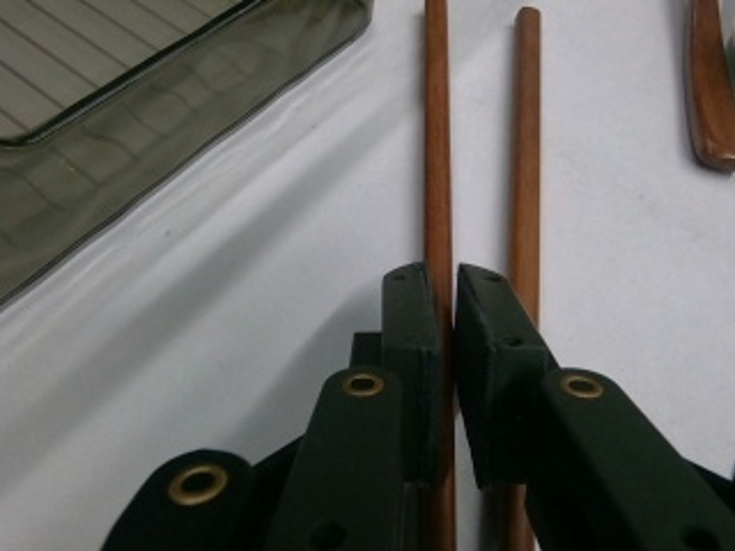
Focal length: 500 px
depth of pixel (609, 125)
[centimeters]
Approximately 15.0cm
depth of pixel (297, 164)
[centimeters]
Approximately 13.5cm
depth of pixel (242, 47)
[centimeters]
Approximately 11.9cm
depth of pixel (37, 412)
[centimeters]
Approximately 10.2cm
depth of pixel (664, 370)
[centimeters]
Approximately 11.4cm
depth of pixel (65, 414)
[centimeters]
Approximately 10.2cm
